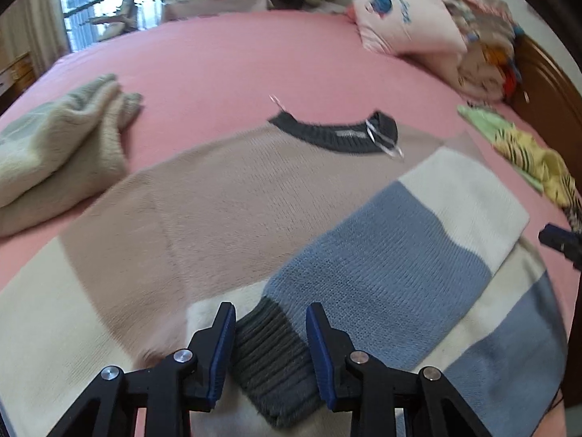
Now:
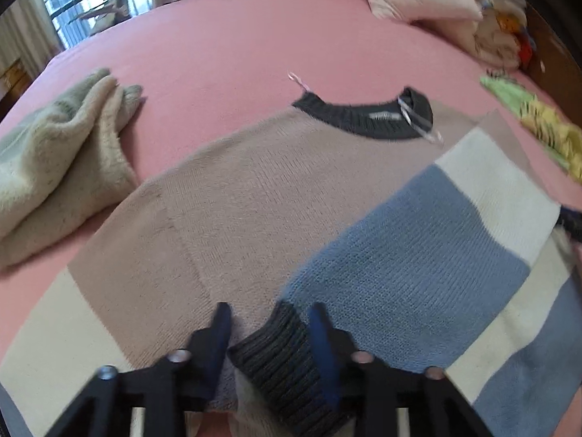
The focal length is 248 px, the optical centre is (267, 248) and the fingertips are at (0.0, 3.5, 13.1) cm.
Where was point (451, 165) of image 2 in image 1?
[415, 182]
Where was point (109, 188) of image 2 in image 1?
[104, 173]
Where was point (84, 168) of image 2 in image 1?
[84, 155]
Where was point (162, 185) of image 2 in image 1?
[150, 176]
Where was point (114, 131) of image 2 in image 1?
[115, 127]
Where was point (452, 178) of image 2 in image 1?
[415, 194]
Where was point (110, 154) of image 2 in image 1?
[109, 145]
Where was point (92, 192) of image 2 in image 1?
[89, 175]
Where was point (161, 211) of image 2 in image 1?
[146, 195]
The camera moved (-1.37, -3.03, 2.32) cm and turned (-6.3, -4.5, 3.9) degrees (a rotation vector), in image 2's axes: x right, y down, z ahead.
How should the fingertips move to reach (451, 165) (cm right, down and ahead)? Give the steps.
Same point in image 1: (415, 182)
Lens distortion: too large to triangulate
Depth: about 17.2 cm
Right of the camera: about 17.0 cm
Down from the camera: about -7.6 cm
From the fingertips = (right, down, depth) - fingertips = (17.0, -7.6, 17.2) - (0.0, 3.5, 13.1) = (17.0, -11.1, 4.1) cm
Between the fingers? no
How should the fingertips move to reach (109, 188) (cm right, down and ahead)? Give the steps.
Same point in image 1: (104, 173)
Lens distortion: too large to triangulate
Depth: about 15.8 cm
Right of the camera: about -12.1 cm
Down from the camera: about -4.6 cm
From the fingertips = (right, down, depth) - fingertips = (-12.1, -4.6, 15.8) - (0.0, 3.5, 13.1) = (-12.1, -8.1, 2.7) cm
Between the fingers? no
